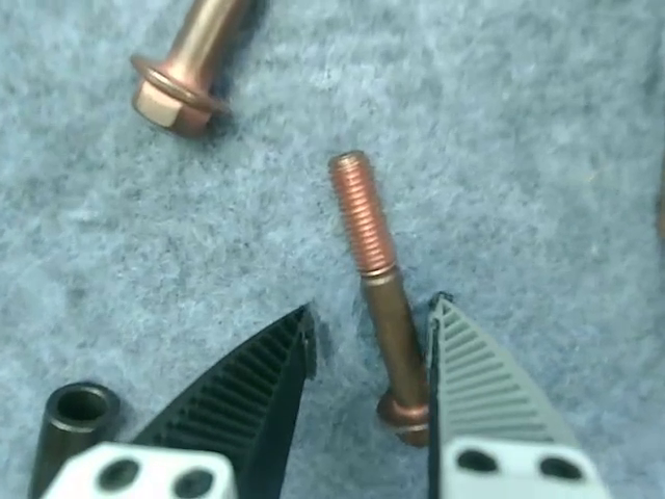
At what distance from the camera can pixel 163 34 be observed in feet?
0.33

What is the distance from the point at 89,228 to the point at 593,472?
4.48 inches

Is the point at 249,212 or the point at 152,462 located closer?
the point at 152,462

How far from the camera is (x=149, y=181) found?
11.1 cm

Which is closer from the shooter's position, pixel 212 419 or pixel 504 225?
pixel 212 419

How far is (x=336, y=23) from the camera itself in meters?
0.10

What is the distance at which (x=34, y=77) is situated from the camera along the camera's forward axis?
10.4 cm

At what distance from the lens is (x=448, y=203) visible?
4.37 inches

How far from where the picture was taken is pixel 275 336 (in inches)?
4.39

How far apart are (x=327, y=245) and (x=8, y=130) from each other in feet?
0.26

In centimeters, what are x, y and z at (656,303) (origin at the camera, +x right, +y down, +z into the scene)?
(8.2, 1.4, 11.9)

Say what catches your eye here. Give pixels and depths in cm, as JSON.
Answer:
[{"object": "copper bolt", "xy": [363, 224], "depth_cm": 10.7}, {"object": "loose black sleeve", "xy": [78, 411], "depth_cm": 12.5}]

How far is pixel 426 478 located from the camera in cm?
13.8

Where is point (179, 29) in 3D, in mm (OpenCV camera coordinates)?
(-33, -47, 100)

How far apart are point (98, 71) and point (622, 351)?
0.14 m

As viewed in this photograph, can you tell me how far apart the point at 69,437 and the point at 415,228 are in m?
0.10

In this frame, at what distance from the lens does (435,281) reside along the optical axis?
11.7 cm
